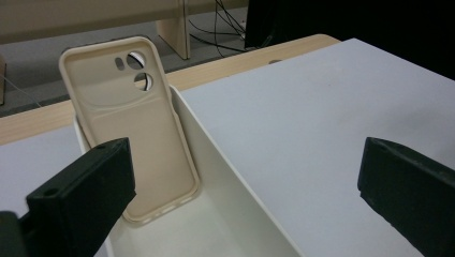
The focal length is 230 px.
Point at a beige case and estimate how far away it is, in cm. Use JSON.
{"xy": [111, 71], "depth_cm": 21.3}
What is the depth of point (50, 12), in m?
1.241
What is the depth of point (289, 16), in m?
1.401
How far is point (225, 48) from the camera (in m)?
1.955
